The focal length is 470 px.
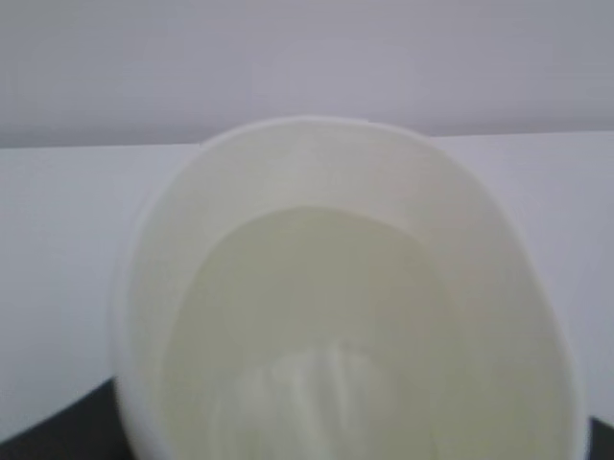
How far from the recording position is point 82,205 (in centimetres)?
24.9

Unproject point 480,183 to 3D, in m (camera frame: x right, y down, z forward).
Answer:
(0.096, -0.017, 0.263)

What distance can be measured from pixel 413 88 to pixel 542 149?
9.6 cm

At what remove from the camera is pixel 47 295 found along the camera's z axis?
0.645 ft

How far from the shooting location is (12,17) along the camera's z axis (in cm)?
26.4

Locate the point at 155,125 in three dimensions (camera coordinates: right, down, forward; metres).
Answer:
(-0.102, -0.060, 0.318)

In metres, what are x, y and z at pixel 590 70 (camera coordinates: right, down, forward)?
(0.202, -0.103, 0.339)

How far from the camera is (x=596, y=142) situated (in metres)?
0.34

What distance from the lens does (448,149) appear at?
317 mm

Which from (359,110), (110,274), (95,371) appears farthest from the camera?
(359,110)

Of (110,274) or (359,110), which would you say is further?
(359,110)

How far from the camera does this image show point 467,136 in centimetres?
33.5

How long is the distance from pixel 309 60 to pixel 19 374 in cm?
23.1

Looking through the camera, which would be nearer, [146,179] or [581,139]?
[146,179]

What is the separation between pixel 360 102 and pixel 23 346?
244 mm

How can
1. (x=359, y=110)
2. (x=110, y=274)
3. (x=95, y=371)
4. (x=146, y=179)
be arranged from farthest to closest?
(x=359, y=110) → (x=146, y=179) → (x=110, y=274) → (x=95, y=371)

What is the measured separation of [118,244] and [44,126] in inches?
5.36

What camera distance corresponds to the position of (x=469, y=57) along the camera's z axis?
1.045 feet

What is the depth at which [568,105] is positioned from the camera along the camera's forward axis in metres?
0.36

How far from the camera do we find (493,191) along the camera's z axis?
0.28 metres

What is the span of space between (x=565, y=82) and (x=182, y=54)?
26.7 cm

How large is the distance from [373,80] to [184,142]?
0.14 metres

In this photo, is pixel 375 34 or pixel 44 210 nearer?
pixel 44 210
